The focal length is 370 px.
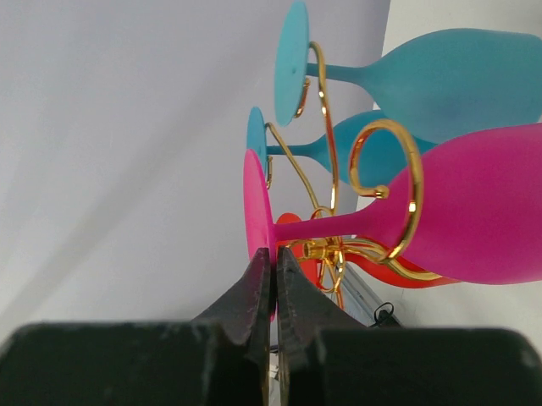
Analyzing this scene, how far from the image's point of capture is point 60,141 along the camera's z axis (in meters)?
0.648

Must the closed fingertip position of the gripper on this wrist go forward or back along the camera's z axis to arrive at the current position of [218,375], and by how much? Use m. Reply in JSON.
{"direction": "back", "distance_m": 0.113}

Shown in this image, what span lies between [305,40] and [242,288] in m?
0.159

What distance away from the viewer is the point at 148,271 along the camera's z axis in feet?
2.617

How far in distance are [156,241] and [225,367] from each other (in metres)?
0.773

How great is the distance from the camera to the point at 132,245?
763 mm

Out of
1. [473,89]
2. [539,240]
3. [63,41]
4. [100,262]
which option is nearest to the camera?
[539,240]

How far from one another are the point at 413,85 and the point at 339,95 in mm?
528

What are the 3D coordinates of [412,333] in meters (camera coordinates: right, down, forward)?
(0.013, 0.012, 0.032)

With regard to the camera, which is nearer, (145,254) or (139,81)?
(139,81)

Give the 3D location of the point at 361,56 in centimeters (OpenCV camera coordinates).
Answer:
(17.9, -29.1, 72.0)

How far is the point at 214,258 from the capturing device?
826mm

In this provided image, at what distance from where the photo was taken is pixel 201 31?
0.633 m

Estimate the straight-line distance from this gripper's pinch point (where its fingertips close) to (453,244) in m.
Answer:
0.069

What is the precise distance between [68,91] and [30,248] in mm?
316

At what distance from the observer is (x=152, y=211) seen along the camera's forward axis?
2.441 feet

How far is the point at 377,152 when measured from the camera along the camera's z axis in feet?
1.032

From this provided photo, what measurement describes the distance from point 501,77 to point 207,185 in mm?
593

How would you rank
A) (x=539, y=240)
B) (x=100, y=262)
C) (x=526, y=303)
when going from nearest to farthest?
(x=539, y=240) < (x=526, y=303) < (x=100, y=262)

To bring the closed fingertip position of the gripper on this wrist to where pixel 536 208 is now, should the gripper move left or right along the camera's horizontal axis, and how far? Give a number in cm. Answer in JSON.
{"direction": "right", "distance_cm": 9.5}

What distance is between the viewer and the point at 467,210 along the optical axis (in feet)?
0.442

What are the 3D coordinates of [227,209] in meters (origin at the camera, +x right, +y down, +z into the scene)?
(-0.092, 0.014, 0.783)

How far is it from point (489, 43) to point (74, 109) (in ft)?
2.058

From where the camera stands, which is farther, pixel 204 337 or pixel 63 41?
pixel 63 41

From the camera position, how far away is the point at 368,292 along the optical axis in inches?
30.87

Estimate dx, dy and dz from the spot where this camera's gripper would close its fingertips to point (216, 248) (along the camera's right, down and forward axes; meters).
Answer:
(-0.123, 0.082, 0.667)

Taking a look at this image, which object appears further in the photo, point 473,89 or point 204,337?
point 473,89
